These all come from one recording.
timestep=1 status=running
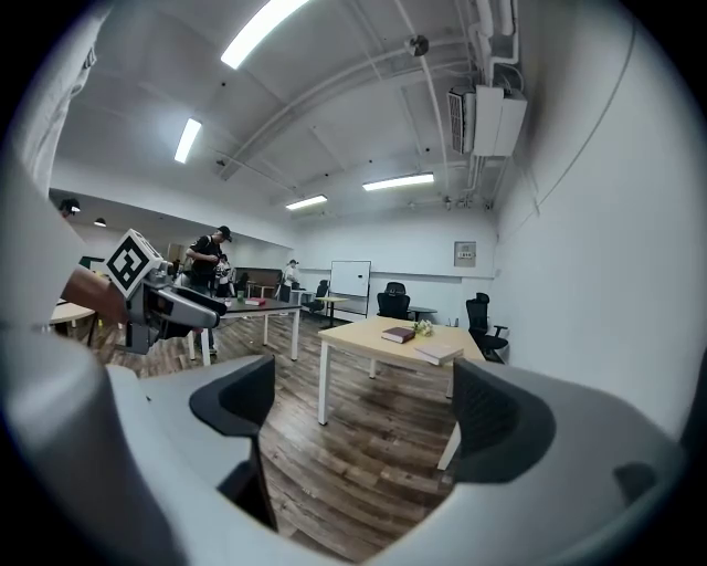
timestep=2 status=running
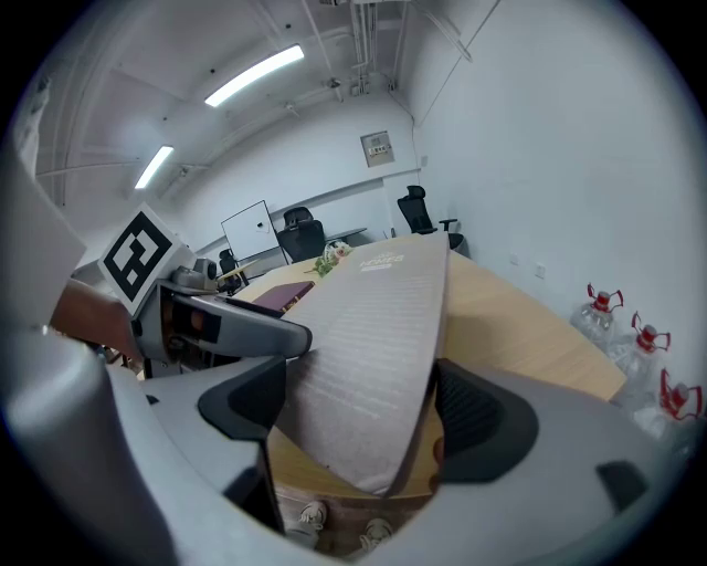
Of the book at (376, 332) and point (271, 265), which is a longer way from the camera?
Point (271, 265).
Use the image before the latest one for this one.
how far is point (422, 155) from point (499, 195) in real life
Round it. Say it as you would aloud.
One hundred sixty-three centimetres.
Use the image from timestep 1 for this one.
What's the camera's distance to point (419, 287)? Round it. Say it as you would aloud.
Three hundred sixty-eight centimetres.
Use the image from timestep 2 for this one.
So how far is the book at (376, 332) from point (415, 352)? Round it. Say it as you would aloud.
Three centimetres.
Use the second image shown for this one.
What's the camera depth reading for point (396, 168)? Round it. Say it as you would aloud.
Two hundred forty-two centimetres.
